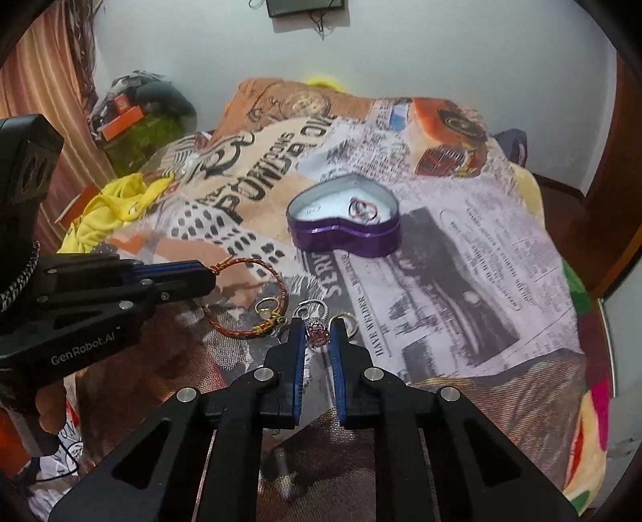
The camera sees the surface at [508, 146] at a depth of 90.0cm.
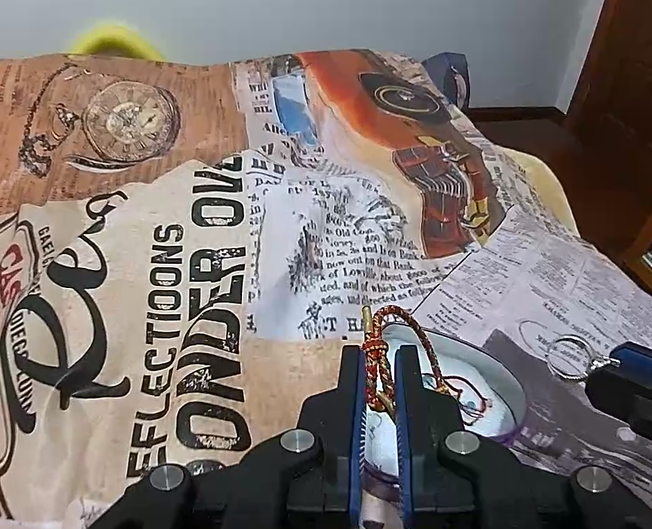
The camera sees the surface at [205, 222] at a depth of 31.4cm.
